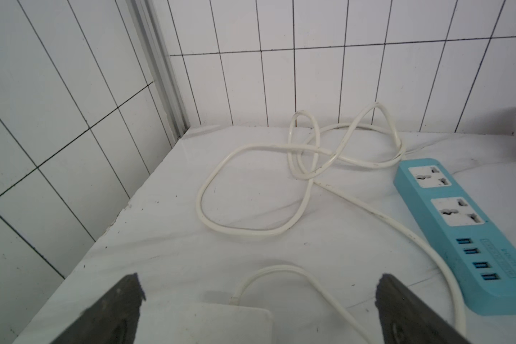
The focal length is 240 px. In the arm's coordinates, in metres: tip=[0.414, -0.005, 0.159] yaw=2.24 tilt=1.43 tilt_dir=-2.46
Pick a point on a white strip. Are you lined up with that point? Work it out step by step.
White strip: pixel (232, 327)
Going straight down, the gripper lands: below the image
Gap right in the image ~ -0.027 m
Gap up in the image ~ 0.030 m
Image right, in the arm's axes = (cos(yaw), sin(yaw)) = (cos(2.24), sin(2.24)) = (-0.620, 0.784)
Image up, in the arm's axes = (-sin(yaw), cos(yaw)) = (-0.784, -0.620)
Move = gap right * image right + gap up * image up = -0.027 * (-0.620, 0.784) + 0.030 * (-0.784, -0.620) = (-0.007, -0.040) m
New position = tip + move = (0.414, -0.005) + (-0.007, -0.040) = (0.407, -0.045) m
Length of the move = sqrt((-0.007)**2 + (-0.040)**2) = 0.041 m
Lined up (within 0.02 m)? 0.041 >= 0.02, so no
